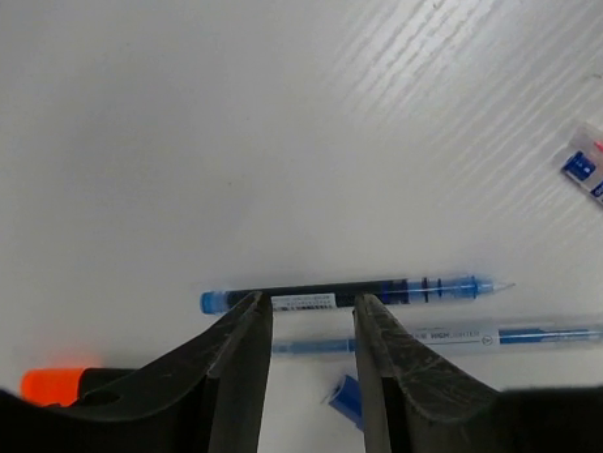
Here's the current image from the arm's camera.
[request] quick check: the blue pen near (460, 338) left or right of the tool tip
[reply] right
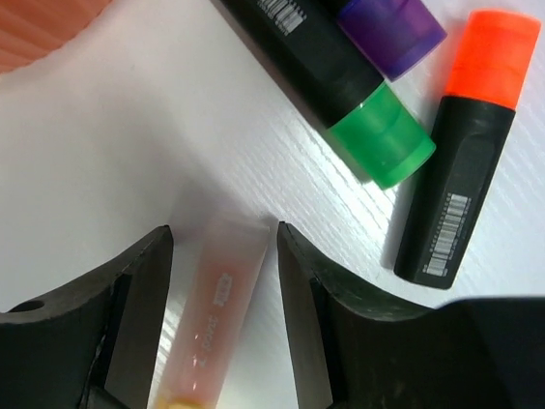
[request] quick check: the orange container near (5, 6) left or right of the tool tip
[reply] left
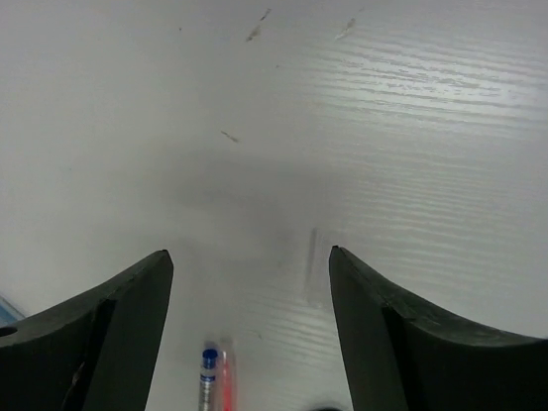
[request] quick check: the blue pen left or right of the tool tip
[reply] left
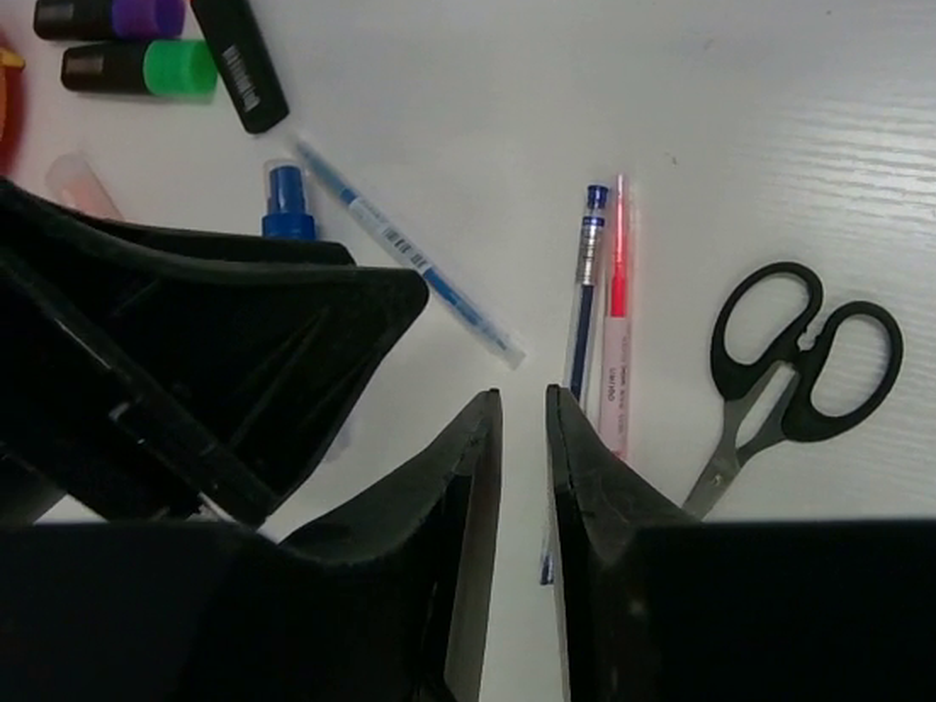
[request] quick check: the blue pen near (367, 216) left or right of the tool tip
[reply] left
